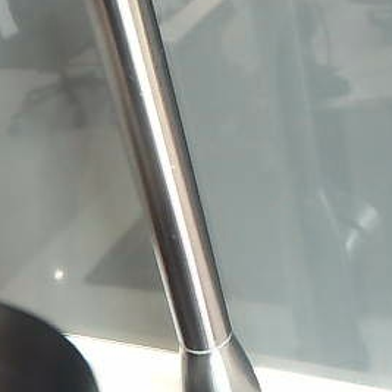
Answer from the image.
Input: The steel pipe at pixel x=147, y=157 and pixel x=162, y=334: distance? Round it. Spell it out.
Output: Nineteen centimetres.
Input: Which of the steel pipe at pixel x=147, y=157 and pixel x=295, y=342 is at the front, depth-wise?
Output: The steel pipe at pixel x=147, y=157.
Input: Roughly how much farther back than pixel x=138, y=79 is pixel x=162, y=334? Round it. Spell it out.
Output: Eighteen centimetres.
Input: how far away is pixel x=222, y=269 from the camera in this shot
Round it. Spell it out.
Output: Thirty-seven centimetres.
